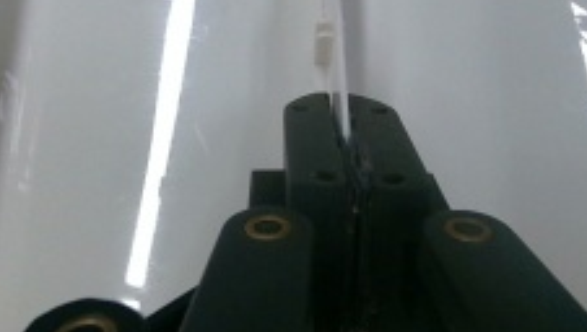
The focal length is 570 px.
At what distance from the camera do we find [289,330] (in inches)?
2.42

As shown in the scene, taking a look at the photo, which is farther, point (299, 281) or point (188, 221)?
point (188, 221)

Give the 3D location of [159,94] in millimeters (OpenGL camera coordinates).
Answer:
(-44, 23, -184)

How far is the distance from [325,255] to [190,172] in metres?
0.097

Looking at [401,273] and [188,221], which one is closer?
[401,273]

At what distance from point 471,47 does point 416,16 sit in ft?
0.068

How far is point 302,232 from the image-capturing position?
0.256 feet

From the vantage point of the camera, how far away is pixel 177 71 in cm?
18.6

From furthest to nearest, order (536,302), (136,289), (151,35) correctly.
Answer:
(151,35) → (136,289) → (536,302)

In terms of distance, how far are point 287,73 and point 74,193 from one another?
7.7 cm

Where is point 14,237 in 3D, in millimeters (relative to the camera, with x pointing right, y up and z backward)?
(-85, -22, -172)

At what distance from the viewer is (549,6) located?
0.187 meters

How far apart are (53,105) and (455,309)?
0.156m

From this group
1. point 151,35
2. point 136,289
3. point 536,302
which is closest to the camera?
point 536,302

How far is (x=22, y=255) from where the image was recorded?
0.171 metres

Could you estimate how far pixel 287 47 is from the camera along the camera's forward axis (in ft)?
0.608

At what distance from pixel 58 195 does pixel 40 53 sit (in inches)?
1.99

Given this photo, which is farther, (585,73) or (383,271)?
(585,73)

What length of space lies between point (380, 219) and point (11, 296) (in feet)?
0.425

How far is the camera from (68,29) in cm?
19.1

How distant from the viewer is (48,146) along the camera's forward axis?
18.0 centimetres

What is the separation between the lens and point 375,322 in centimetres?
8.9

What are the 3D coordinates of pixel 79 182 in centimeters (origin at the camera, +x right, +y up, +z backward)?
(-6.7, -0.5, -17.7)
